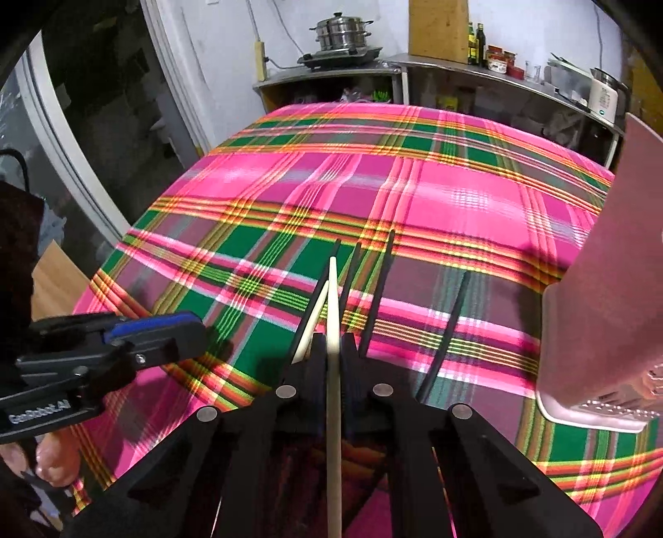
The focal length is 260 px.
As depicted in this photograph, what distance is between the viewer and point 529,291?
136 millimetres

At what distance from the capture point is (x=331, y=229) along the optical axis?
0.656 feet

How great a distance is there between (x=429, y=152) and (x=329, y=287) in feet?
0.686

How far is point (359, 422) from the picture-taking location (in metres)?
0.070

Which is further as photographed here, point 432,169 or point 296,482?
point 432,169

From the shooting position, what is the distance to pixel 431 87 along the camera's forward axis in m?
0.952

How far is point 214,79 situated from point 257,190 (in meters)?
1.070

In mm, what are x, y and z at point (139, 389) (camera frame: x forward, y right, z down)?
(142, -147, 86)

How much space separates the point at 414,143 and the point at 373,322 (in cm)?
23.7

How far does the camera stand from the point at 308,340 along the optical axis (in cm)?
14.6

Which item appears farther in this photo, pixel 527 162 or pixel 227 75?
pixel 227 75

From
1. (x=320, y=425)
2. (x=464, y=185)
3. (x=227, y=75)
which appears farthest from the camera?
(x=227, y=75)

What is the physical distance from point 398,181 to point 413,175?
0.063ft

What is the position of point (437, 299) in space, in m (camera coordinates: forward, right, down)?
(0.149, 0.067, 0.013)

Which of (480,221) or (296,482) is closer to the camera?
(296,482)

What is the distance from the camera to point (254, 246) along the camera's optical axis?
205mm

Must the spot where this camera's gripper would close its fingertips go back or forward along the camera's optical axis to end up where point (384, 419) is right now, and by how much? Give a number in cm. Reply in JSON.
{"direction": "back", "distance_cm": 5.8}

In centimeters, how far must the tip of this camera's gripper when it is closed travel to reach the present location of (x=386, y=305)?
4.5

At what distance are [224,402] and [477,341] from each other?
0.154 metres

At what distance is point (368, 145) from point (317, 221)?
0.147 metres

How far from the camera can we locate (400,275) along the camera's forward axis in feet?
0.538

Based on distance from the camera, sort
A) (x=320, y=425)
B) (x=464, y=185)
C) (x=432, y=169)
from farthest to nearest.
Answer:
(x=432, y=169)
(x=464, y=185)
(x=320, y=425)

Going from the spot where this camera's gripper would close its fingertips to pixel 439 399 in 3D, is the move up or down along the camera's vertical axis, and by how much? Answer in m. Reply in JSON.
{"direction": "down", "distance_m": 0.027}

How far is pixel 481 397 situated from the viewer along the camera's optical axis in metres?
0.108

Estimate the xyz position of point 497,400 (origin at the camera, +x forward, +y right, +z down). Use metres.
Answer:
(0.105, 0.091, 0.066)

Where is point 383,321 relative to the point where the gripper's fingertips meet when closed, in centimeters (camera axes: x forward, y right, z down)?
(1.8, 3.0, -1.1)

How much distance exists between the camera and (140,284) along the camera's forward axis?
0.678 ft
